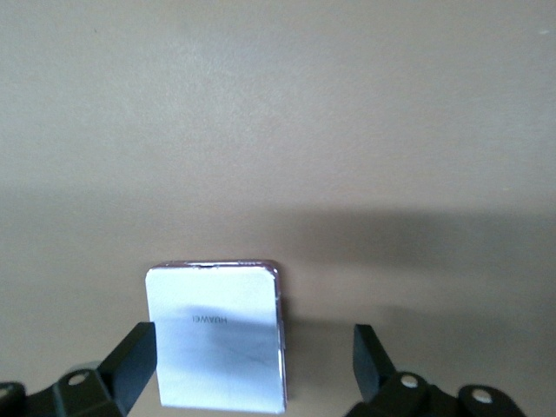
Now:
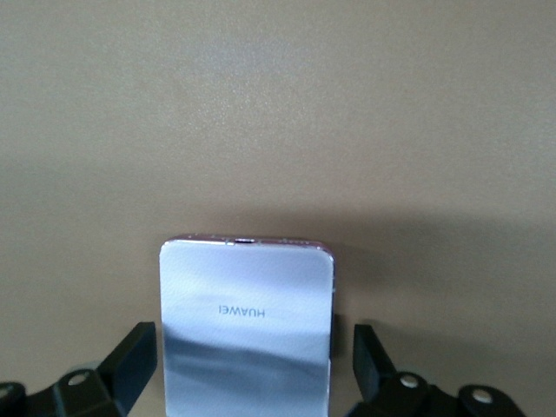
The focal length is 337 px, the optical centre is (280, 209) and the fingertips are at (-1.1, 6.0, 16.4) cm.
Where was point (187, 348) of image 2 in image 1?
[172, 350]
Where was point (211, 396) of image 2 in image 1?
[193, 387]
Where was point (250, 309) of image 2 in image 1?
[216, 317]
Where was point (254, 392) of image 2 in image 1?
[225, 381]
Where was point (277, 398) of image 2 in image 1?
[243, 384]
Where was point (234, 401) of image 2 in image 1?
[211, 390]
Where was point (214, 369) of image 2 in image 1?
[193, 365]
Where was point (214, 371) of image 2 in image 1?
[193, 366]
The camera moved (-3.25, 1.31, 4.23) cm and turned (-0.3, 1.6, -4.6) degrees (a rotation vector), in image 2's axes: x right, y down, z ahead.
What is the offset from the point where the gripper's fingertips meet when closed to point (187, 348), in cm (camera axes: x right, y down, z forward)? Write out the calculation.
Same point in image 1: (172, 350)
Lens distortion: small
Without the rotation = (172, 350) rotated by (0.3, -1.6, 4.6) degrees = (151, 340)
Disparity in x = 151 - 187 = -36 px
Pixels from centre = 151 - 280 = -129 px
Depth = (focal length * move right - pixels from centre * move ahead) / disparity = (337 * (-3.25) - (-129) * 4.23) / (-36) = (-1095.25 - (-545.67)) / (-36) = -549.58 / (-36) = 15.3 cm
Right of the camera = (x - centre x) * depth / focal length = (187 - 280) * 15.3 / 337 = -4.2 cm
Down from the camera = (y - centre y) * depth / focal length = (348 - 209) * 15.3 / 337 = 6.3 cm
Offset = (right, down, depth) - fingertips = (-4.2, 6.3, 15.3) - (-1.1, 6.0, 16.4) = (-3.1, 0.3, -1.1) cm
Between the fingers? maybe
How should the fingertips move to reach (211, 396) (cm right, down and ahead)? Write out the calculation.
Same point in image 1: (193, 387)
Lens distortion: small
Without the rotation = (193, 387) rotated by (0.3, -1.6, 4.6) degrees = (169, 378)
Disparity in x = 169 - 211 = -42 px
Pixels from centre = 169 - 280 = -111 px
Depth = (focal length * move right - pixels from centre * move ahead) / disparity = (337 * (-3.25) - (-111) * 4.23) / (-42) = (-1095.25 - (-469.53)) / (-42) = -625.72 / (-42) = 14.9 cm
Right of the camera = (x - centre x) * depth / focal length = (211 - 280) * 14.9 / 337 = -3.1 cm
Down from the camera = (y - centre y) * depth / focal length = (396 - 209) * 14.9 / 337 = 8.3 cm
Offset = (right, down, depth) - fingertips = (-3.1, 8.3, 14.9) - (-1.1, 6.0, 16.4) = (-2.0, 2.3, -1.5) cm
Between the fingers? no
